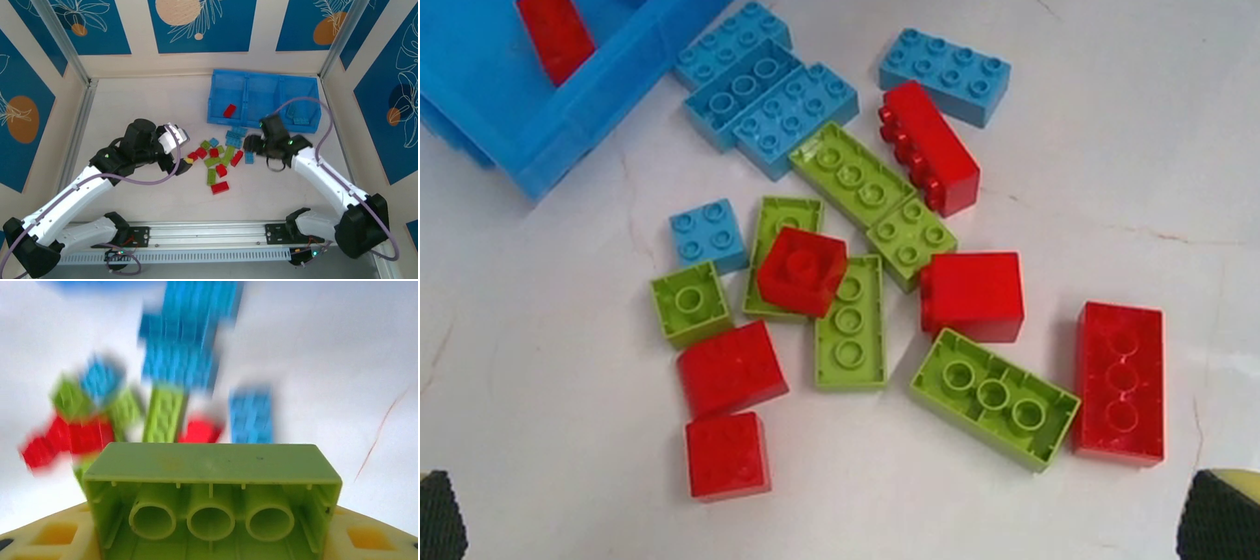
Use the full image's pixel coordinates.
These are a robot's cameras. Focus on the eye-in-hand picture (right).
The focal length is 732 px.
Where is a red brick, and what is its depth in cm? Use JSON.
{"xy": [556, 30], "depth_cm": 42.7}
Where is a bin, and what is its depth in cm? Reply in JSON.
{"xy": [590, 106], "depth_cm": 37.7}
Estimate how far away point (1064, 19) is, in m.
0.42
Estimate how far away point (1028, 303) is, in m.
0.34
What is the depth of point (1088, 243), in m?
0.35
